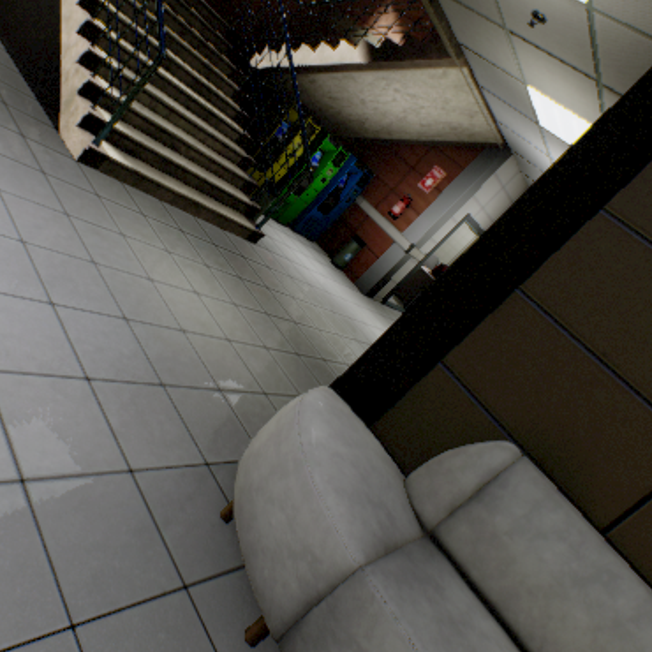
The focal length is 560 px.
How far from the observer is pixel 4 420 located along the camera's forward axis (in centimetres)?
201

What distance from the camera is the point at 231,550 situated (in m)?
2.48

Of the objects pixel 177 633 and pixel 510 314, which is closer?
pixel 177 633

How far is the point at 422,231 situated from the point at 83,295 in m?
7.12

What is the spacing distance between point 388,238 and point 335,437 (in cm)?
755

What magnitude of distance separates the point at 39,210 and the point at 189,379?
1.45 metres

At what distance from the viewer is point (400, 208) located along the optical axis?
9.45 m

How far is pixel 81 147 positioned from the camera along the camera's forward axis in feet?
14.5

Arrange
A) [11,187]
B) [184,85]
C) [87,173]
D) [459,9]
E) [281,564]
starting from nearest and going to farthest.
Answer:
[281,564] < [11,187] < [87,173] < [459,9] < [184,85]

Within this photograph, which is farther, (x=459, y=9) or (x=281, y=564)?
(x=459, y=9)

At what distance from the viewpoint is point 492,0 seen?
4.68 meters

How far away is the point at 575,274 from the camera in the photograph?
2.62 metres

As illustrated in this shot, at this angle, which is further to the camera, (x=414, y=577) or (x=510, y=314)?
(x=510, y=314)

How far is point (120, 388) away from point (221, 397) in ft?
2.57

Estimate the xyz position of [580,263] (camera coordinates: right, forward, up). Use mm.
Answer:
(1126, 2621, 295)

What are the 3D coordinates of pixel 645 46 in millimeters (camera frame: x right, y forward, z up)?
(2045, 3656, 1813)

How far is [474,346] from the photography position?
9.13ft

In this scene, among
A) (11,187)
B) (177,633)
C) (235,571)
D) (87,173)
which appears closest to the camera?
(177,633)

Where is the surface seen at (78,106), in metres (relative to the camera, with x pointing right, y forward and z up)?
(-2.15, 4.55, 1.91)

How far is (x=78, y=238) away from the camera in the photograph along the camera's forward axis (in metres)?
3.47

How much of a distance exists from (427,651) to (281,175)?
7089 millimetres

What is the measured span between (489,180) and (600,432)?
7.63 meters

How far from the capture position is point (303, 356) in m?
5.02
